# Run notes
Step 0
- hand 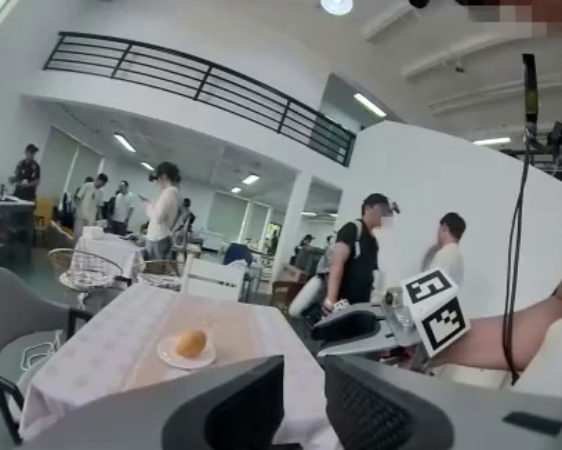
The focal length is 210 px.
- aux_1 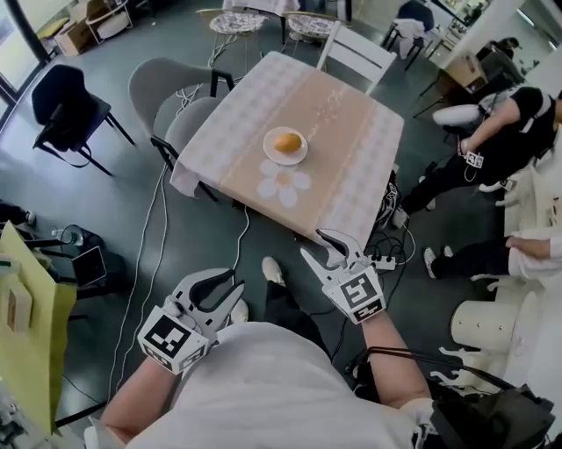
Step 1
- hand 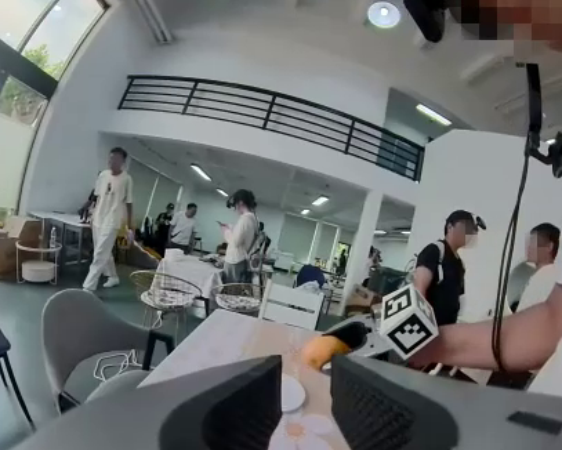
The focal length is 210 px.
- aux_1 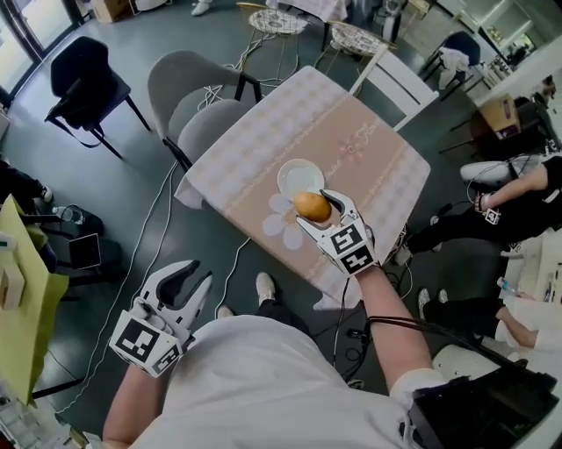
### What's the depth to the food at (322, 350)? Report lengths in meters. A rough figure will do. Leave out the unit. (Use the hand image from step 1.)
0.3

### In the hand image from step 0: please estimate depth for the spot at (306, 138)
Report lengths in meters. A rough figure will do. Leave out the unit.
4.1

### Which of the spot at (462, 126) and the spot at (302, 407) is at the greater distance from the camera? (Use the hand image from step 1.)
spot at (462, 126)

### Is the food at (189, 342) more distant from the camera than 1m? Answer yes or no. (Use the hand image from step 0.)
no

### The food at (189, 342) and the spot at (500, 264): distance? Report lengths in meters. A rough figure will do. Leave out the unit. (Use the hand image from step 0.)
2.6

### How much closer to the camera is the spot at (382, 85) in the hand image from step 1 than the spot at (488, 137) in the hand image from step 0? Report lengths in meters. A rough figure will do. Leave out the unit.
0.6

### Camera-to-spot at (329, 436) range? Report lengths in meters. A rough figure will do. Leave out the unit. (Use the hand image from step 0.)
0.3

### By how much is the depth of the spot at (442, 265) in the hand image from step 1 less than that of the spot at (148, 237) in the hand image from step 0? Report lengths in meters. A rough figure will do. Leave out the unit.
0.9

